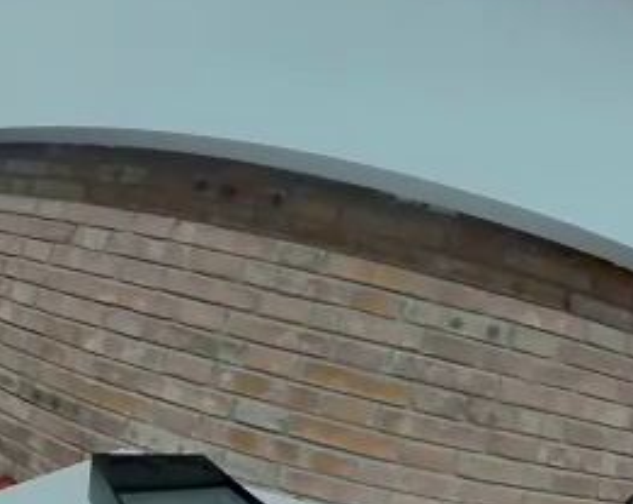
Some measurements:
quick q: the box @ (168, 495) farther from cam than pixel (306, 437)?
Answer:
no
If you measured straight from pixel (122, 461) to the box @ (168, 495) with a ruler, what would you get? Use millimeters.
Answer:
109 mm or so.
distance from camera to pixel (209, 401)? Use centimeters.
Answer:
Pixel (209, 401) sits about 74.5 cm away.
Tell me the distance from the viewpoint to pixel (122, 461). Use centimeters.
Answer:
Its depth is about 50.0 cm.
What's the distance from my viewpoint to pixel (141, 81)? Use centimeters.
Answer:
Pixel (141, 81) sits about 84.6 cm away.
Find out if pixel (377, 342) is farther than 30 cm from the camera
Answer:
yes
